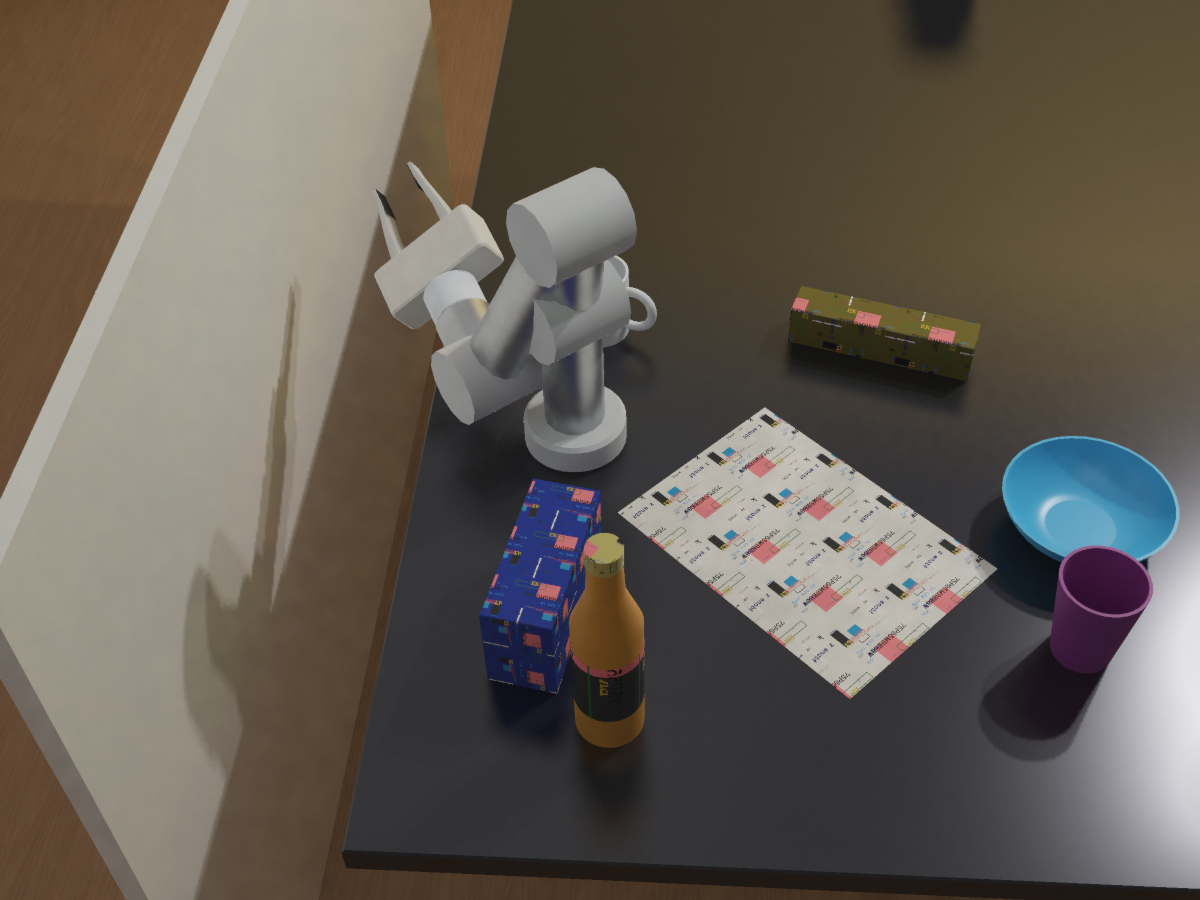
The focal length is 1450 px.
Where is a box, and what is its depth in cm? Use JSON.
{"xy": [539, 586], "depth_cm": 123.7}
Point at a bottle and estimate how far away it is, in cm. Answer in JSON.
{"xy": [607, 649], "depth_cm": 113.4}
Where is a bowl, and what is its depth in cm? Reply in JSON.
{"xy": [1089, 498], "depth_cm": 141.0}
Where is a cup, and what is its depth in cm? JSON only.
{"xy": [1100, 591], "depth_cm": 127.8}
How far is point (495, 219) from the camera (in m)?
1.742
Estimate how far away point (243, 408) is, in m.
1.465
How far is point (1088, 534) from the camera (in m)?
1.380
